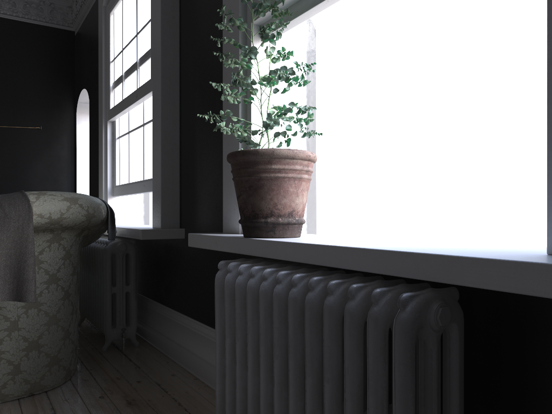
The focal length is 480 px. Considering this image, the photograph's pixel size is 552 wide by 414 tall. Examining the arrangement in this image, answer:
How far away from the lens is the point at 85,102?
6.44m

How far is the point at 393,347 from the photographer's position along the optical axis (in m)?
1.11

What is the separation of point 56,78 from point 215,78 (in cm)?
458

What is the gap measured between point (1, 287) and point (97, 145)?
3322 millimetres

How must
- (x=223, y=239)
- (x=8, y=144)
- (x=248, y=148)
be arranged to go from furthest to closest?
(x=8, y=144) > (x=248, y=148) > (x=223, y=239)

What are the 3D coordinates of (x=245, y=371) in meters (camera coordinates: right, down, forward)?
(-0.11, 0.57, 1.76)

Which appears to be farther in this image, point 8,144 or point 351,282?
point 8,144

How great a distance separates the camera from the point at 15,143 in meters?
6.18

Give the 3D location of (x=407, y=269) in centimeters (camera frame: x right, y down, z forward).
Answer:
(33, 13, 120)

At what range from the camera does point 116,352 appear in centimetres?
349

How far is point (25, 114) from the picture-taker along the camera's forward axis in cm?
624

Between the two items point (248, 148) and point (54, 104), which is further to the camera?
point (54, 104)

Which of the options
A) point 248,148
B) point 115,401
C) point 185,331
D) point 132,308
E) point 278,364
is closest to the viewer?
point 278,364

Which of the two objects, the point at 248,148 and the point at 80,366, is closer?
the point at 248,148

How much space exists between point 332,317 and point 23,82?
6.32 meters

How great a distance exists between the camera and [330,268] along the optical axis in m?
1.92

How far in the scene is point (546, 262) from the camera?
36.2 inches

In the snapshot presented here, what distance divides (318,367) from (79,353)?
8.62 feet

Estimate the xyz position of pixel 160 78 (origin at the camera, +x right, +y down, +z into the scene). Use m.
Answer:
(-0.78, -0.92, 3.21)

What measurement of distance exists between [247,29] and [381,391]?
5.84 ft

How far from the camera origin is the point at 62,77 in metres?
6.47

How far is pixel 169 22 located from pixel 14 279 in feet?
6.33

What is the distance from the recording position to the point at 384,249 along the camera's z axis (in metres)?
1.27
